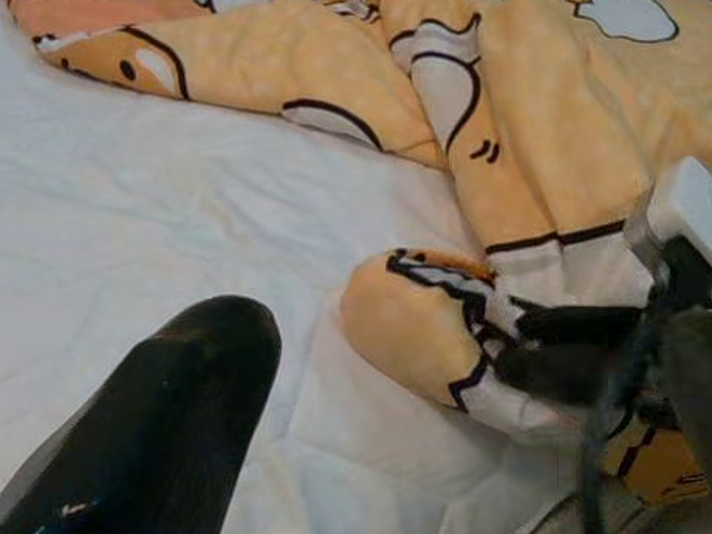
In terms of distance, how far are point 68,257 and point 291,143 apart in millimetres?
170

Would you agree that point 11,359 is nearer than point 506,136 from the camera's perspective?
Yes

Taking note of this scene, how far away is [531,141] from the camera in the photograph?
1.223 feet

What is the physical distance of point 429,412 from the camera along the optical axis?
1.052ft

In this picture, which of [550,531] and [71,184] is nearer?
[550,531]

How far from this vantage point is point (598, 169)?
356 mm

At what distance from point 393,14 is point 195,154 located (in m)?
0.218

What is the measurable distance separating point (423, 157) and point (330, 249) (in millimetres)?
118

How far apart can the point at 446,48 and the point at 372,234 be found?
0.533 feet

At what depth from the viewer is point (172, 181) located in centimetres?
41.7

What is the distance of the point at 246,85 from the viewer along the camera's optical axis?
481 millimetres

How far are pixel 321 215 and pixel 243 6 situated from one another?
24.1cm

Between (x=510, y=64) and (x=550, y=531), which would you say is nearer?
(x=550, y=531)

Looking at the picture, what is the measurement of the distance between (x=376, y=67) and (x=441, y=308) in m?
0.254

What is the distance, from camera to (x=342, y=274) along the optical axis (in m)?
0.373

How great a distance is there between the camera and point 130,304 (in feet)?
1.130

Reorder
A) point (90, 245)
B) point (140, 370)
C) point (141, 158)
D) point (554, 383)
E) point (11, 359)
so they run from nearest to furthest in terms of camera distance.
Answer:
point (140, 370) < point (554, 383) < point (11, 359) < point (90, 245) < point (141, 158)

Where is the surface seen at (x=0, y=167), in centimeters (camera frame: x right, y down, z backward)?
(-21.8, -6.1, -41.0)

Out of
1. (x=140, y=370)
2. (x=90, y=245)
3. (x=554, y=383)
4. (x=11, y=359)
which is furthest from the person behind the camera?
(x=90, y=245)

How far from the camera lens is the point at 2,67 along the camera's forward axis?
19.35 inches

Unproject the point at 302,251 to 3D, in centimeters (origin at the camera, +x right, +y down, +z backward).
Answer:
(-3.1, -0.9, -38.3)

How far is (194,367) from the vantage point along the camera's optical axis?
0.076 metres

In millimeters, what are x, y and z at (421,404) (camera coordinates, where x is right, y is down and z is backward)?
(34, 71, -322)
